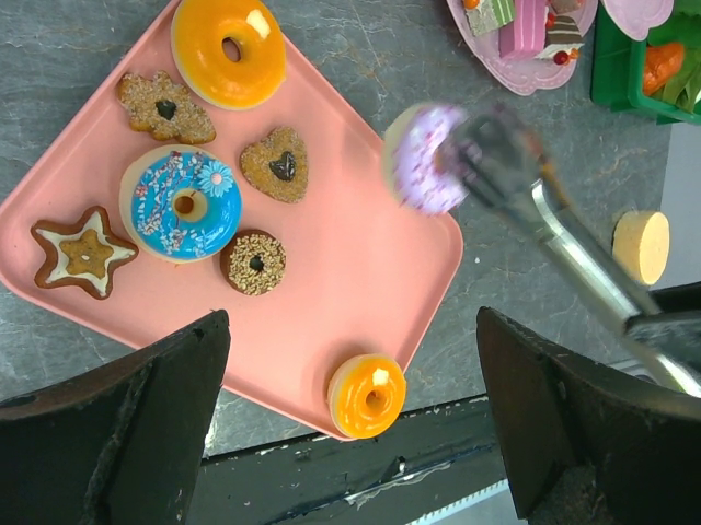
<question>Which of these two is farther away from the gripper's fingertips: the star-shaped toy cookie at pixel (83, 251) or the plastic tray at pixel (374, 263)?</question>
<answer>The plastic tray.</answer>
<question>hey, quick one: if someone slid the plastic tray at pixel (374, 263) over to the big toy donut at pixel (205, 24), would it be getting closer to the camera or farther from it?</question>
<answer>Closer.</answer>
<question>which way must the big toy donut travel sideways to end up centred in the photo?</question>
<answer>Right.</answer>
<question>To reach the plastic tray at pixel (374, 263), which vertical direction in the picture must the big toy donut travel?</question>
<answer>Down.</answer>
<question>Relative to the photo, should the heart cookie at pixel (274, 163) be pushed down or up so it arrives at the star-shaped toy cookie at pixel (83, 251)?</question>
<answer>Down.</answer>
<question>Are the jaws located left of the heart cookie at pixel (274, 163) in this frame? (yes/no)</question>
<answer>No.</answer>
